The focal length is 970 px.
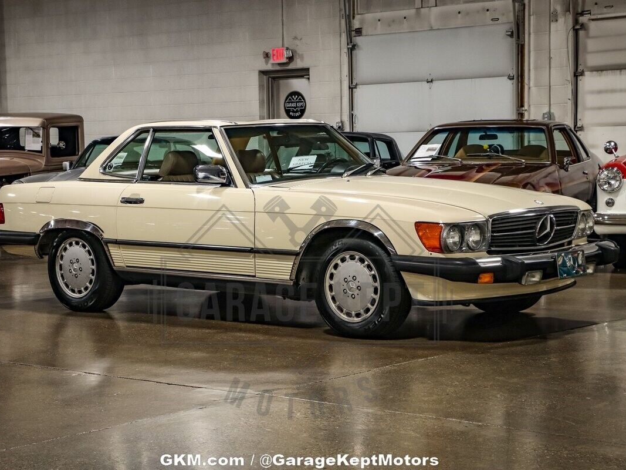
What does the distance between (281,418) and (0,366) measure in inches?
86.1

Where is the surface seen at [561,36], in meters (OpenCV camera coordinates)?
(4.16, -3.31, 16.21)

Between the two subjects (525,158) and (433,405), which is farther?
(525,158)

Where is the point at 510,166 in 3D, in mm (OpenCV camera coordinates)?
(1982, -685, 9706)

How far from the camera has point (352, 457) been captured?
391 cm

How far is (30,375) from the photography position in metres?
5.57

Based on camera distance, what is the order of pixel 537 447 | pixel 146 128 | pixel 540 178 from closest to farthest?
pixel 537 447
pixel 146 128
pixel 540 178

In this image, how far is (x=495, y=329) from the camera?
269 inches

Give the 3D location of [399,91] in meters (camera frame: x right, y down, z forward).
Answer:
(1.61, -2.65, 17.91)

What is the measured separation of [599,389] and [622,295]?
3483 millimetres

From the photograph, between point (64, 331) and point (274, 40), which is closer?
point (64, 331)

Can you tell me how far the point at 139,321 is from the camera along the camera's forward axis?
741 cm

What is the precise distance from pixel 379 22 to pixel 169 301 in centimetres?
1087

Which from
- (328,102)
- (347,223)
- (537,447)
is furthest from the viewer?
(328,102)

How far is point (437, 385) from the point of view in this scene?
16.9 ft

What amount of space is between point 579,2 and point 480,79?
2.09 meters

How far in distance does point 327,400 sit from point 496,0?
43.7 feet

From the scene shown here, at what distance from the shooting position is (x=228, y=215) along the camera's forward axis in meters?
6.84

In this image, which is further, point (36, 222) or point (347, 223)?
point (36, 222)

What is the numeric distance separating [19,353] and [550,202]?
12.1 ft

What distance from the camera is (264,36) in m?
19.2

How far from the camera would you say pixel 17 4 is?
73.4ft

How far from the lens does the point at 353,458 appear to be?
3895 millimetres
